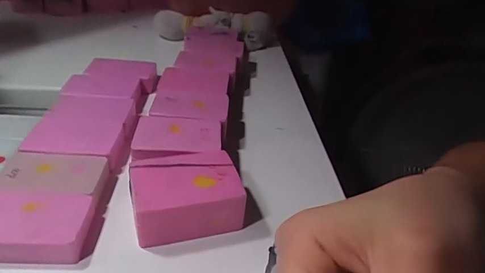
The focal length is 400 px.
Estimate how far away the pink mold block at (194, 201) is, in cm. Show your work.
Endpoints: (132, 204), (245, 204)
True size ≈ 8.0 cm
Size in the image = 245 − 132 = 113 px
Depth = focal length × true size ÷ size in the image = 400 × 8.0 ÷ 113 = 28.3 cm
